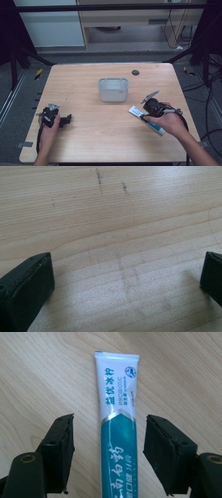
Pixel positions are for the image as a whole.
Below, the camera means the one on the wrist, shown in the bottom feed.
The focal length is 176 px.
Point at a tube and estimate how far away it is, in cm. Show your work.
Location: (118, 437)
Edge pixels: (100, 432), (136, 432)
Span in the image = 136 - 100 = 36 px
Actual span ≈ 3.2 cm
Depth = focal length * actual span / span in the image = 176 * 3.2 / 36 = 15.6 cm
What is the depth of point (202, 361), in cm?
19.2
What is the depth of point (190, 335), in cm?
19.6
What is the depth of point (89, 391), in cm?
18.1
